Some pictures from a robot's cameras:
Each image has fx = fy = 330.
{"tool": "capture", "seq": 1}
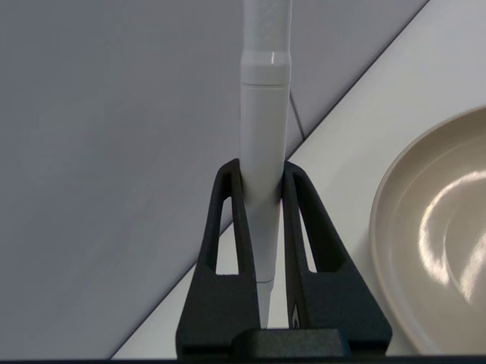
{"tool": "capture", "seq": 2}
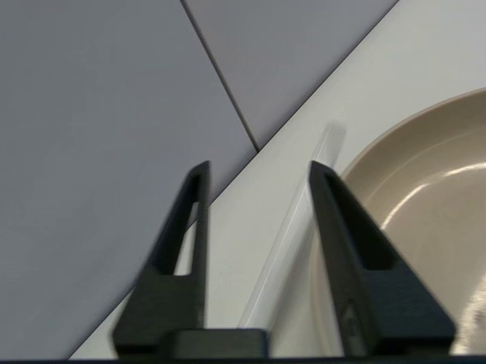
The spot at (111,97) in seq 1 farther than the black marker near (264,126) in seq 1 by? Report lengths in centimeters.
10.0cm
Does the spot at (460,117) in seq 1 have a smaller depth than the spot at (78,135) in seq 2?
no
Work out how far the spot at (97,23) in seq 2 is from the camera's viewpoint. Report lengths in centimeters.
18.3cm
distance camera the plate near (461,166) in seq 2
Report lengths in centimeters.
19.4cm
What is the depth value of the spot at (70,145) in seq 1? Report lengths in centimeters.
19.2cm
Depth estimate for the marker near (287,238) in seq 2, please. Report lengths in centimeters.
22.3cm
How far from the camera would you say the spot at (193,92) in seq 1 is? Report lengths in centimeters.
23.5cm
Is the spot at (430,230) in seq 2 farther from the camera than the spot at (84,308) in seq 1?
no
